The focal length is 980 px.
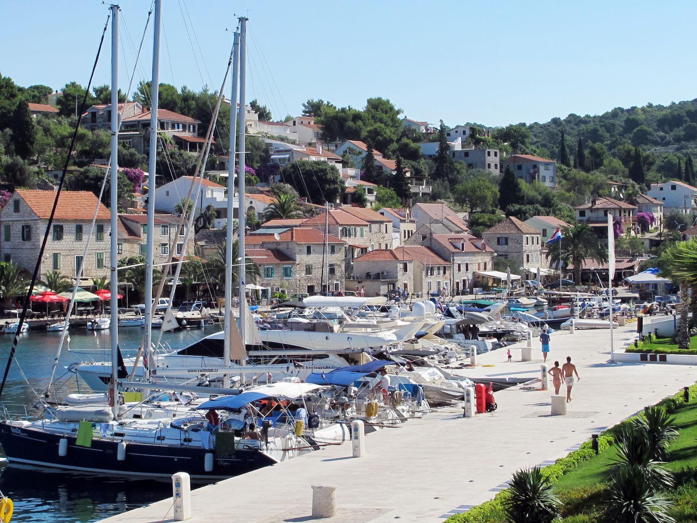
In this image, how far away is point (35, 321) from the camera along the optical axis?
7690cm

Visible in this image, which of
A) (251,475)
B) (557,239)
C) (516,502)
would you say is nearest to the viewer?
(516,502)

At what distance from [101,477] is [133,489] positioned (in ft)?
4.97

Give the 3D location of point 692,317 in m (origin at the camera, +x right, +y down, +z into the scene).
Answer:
(16.94, 2.78, 48.75)

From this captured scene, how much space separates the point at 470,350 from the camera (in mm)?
51761

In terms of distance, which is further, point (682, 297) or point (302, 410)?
point (682, 297)

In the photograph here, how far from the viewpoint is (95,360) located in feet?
175

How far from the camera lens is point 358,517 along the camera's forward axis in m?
18.2

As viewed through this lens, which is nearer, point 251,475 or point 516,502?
point 516,502

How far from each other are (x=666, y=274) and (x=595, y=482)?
133 ft

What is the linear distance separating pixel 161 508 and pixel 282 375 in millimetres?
15757

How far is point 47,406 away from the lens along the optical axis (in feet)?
106

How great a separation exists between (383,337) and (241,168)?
50.8 feet

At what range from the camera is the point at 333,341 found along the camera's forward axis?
4767 centimetres

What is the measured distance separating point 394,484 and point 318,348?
26168 millimetres

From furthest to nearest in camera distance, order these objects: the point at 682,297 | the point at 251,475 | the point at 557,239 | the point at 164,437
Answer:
the point at 557,239 → the point at 682,297 → the point at 164,437 → the point at 251,475

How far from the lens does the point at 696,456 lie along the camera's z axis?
18.9 meters

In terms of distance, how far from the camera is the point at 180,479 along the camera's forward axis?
1884cm

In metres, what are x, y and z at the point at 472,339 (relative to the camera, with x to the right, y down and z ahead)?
(7.57, 4.78, 60.41)

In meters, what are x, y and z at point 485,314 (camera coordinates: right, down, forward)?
(9.47, 3.63, 68.02)

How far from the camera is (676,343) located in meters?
45.7

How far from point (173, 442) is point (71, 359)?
3076 cm
